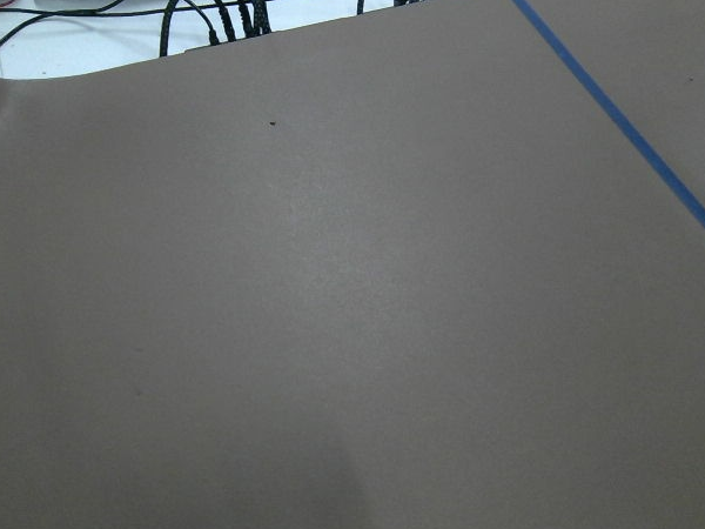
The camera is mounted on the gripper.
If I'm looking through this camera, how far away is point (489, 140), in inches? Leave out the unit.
13.5
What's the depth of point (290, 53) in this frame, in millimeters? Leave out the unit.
368
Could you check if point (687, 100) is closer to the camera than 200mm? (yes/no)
No.
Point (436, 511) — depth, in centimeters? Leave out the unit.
22.9
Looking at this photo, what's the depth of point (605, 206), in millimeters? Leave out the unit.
322
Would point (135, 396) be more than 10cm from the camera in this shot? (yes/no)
Yes.
